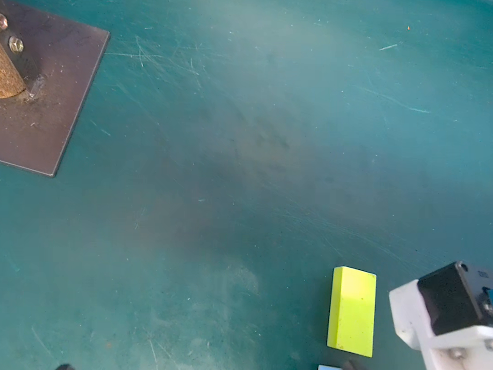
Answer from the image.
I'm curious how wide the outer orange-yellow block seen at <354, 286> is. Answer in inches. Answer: Around 1.3 in
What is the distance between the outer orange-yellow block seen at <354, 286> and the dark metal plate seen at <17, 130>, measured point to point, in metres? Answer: Around 0.294 m
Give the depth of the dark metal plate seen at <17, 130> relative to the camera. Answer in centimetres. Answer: Around 24.9 cm
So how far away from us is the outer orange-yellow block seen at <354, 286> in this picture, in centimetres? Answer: Around 24.0 cm
